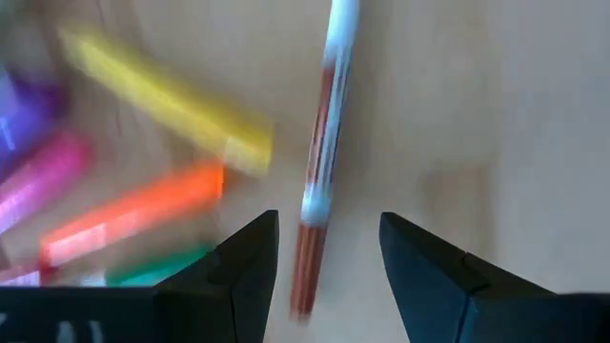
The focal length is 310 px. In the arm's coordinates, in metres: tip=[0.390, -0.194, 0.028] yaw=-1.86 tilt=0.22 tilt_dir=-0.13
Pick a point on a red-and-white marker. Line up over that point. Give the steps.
Red-and-white marker: at (319, 191)
Going straight down, the gripper lands at: (333, 217)
Offset right in the image ≈ -0.005 m
Offset up in the image ≈ 0.011 m
Image right, in the arm's axes = (cos(yaw), sin(yaw)) = (cos(-1.86), sin(-1.86)) = (-0.285, -0.958)
Image up, in the arm's axes = (-sin(yaw), cos(yaw)) = (0.958, -0.285)
Move = offset right × image right + offset up × image up = -0.005 × (-0.285, -0.958) + 0.011 × (0.958, -0.285) = (0.012, 0.002) m
Target = tip + move = (0.390, -0.194) + (0.012, 0.002) = (0.402, -0.192) m
Length of the move = √(0.012² + 0.002²) = 0.012 m
Lined up before the move (within 0.02 m)? 0.012 < 0.02, so yes
